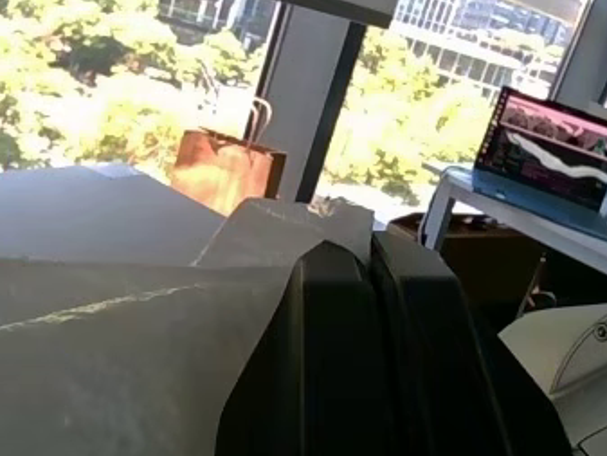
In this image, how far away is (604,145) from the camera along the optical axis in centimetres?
147.1

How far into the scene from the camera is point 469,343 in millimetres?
73

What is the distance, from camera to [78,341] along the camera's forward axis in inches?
3.65

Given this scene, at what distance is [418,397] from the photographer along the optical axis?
0.220ft

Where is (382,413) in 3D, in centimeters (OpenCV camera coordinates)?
(0.7, 1.7, 6.7)

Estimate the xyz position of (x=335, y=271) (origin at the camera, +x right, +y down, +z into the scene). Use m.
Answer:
(0.004, 0.005, 0.083)

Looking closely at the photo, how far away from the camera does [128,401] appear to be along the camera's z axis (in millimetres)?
86

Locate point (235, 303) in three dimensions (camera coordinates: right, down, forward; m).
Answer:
(-0.009, 0.009, 0.089)

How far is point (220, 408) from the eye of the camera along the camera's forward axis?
0.272 feet

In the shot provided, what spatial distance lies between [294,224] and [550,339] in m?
0.100

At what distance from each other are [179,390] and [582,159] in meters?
1.528

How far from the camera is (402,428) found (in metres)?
0.067

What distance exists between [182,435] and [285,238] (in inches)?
1.44

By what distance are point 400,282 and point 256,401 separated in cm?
2.1

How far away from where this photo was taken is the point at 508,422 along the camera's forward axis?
6.6cm

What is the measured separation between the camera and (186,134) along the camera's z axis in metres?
1.286
